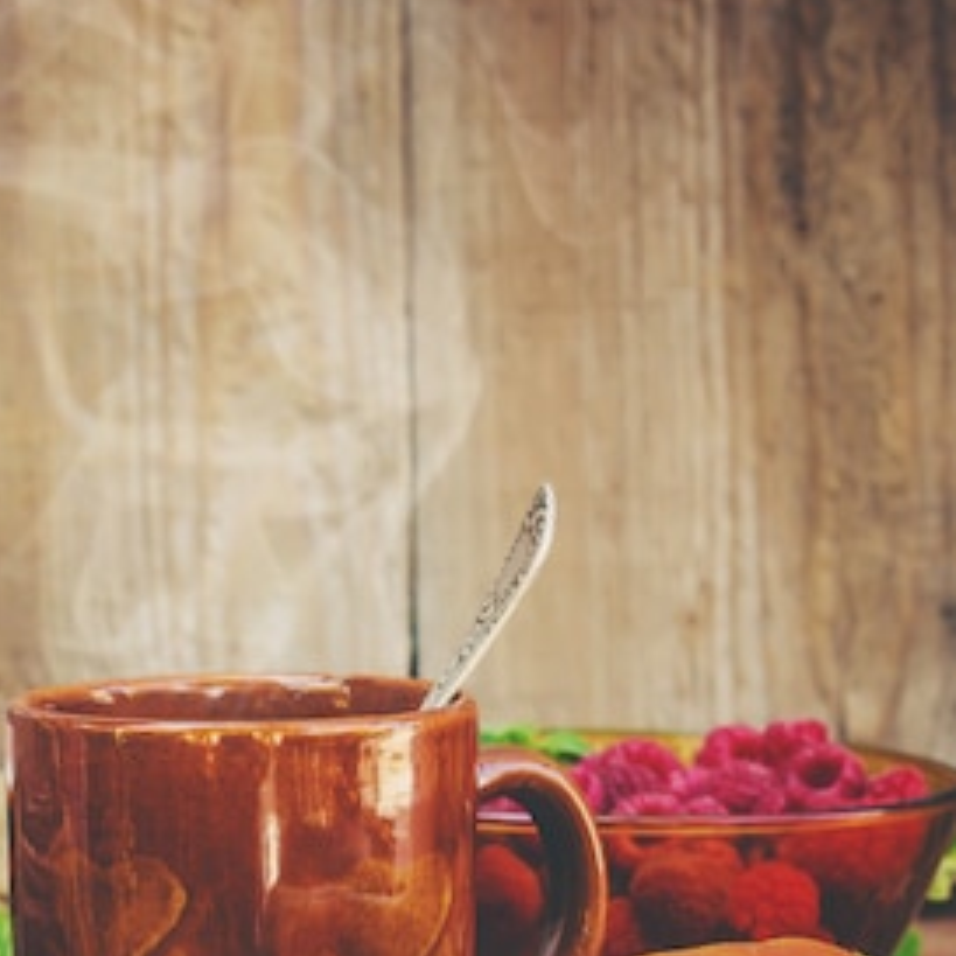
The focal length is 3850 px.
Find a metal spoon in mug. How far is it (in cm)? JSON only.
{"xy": [502, 597], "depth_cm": 68.7}
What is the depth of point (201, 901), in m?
0.65
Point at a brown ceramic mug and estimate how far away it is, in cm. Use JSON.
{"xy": [239, 936], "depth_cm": 65.0}
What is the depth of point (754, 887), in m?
0.75
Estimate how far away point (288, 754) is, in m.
0.64
